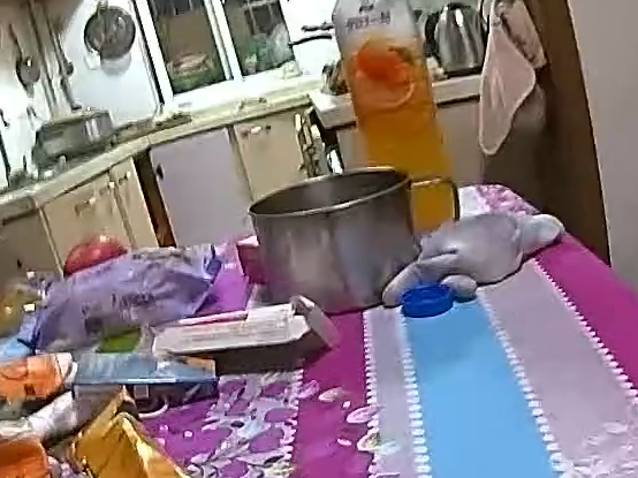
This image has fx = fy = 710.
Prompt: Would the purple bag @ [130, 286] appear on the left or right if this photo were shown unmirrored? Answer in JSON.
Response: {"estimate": "left"}

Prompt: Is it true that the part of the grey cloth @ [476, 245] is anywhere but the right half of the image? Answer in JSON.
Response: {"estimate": "no"}

